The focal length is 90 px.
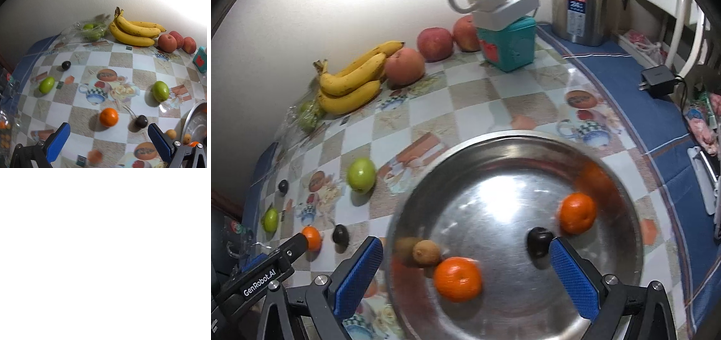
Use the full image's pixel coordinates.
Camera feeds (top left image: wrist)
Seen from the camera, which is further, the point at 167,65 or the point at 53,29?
the point at 53,29

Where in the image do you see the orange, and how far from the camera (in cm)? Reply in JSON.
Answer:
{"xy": [109, 117], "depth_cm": 15.6}

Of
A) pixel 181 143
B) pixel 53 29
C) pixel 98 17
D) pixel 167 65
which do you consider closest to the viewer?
pixel 181 143

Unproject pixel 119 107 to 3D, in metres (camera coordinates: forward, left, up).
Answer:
(0.196, -0.034, -0.050)

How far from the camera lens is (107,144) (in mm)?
156

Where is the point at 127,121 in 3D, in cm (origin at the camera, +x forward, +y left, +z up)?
(17.7, -4.8, -7.6)

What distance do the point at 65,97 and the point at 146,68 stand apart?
0.231 meters

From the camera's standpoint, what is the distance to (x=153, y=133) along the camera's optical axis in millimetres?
80

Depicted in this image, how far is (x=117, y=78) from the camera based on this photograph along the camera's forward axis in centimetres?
23.4

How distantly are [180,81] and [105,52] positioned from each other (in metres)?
0.250

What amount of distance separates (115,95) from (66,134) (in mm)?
144

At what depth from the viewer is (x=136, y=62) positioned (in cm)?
25.4

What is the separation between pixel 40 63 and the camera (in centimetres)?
31.6

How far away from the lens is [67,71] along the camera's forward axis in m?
0.272

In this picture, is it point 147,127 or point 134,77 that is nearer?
point 147,127

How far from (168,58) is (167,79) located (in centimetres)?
9.7

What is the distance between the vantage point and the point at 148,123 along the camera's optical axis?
168 mm

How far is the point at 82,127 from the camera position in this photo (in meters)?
0.181
